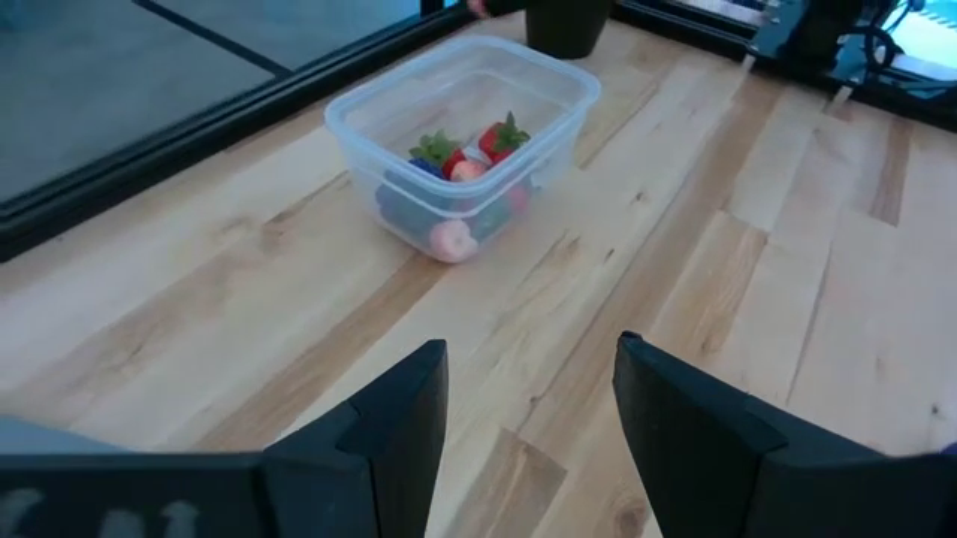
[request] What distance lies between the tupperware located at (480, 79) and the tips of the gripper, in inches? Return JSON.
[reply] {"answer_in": 13.2}
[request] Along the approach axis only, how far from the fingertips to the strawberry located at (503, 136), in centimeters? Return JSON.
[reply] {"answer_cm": 30.9}
